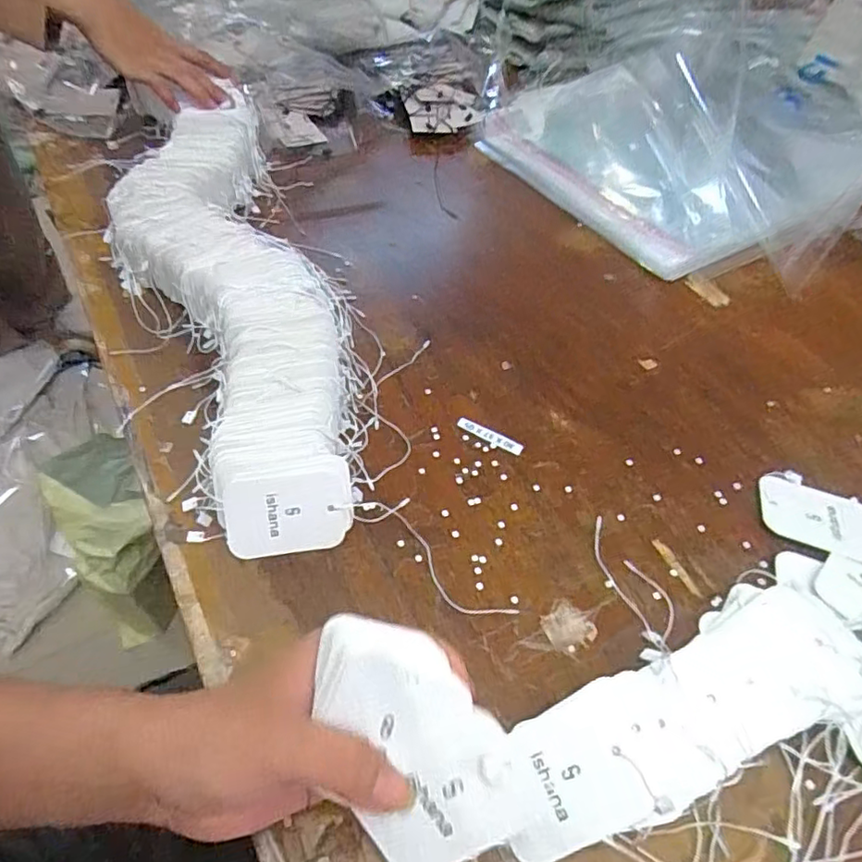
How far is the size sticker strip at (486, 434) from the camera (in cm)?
41.7
